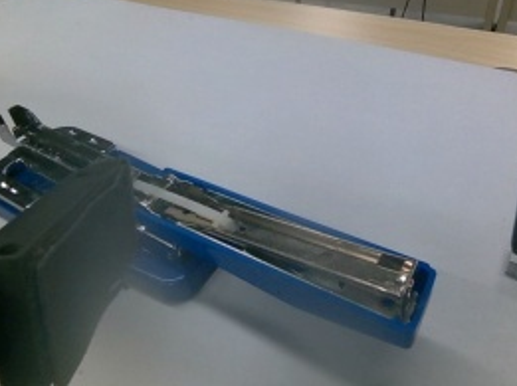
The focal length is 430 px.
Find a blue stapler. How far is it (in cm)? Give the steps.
Location: (206, 230)
Edge pixels: (175, 300), (219, 187)
Span in the image = √((219 − 175)² + (300 − 187)²) = 121 px
Physical span ≈ 4.6 cm
Distance from the camera = focal length × physical span ÷ span in the image = 430 × 4.6 ÷ 121 = 16.3 cm
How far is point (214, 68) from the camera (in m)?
0.310
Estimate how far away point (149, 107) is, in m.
0.277
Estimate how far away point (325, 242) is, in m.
0.140
